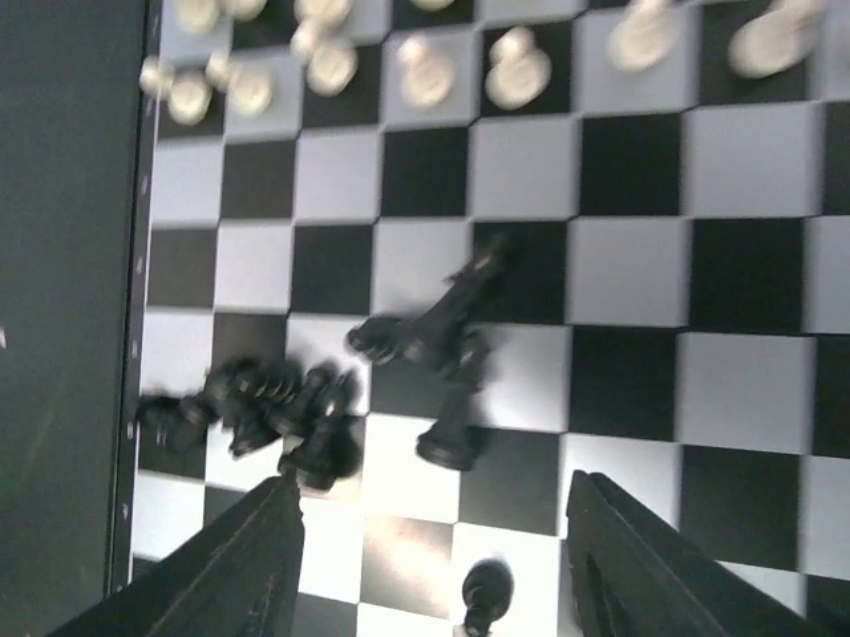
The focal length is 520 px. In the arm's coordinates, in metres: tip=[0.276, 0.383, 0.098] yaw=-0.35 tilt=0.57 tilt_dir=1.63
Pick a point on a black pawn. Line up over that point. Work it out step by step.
Black pawn: pixel (488, 584)
Going straight down, the gripper lands at: (489, 441)
Gap right in the picture ≈ 0.000 m
Gap up in the picture ≈ -0.043 m
Picture right, in the arm's axes = (cos(yaw), sin(yaw)) = (cos(-0.35), sin(-0.35)) = (0.939, -0.343)
Picture up, in the arm's axes = (-sin(yaw), cos(yaw)) = (0.343, 0.939)
Move = gap right × picture right + gap up × picture up = 0.000 × (0.939, -0.343) + (-0.043) × (0.343, 0.939) = (-0.015, -0.040) m
New position = tip + move = (0.276, 0.383) + (-0.015, -0.040) = (0.261, 0.343) m
Length of the move = √((-0.015)² + (-0.040)²) = 0.043 m
Lined up before moving (within 0.02 m)? 0.043 ≥ 0.02, so no
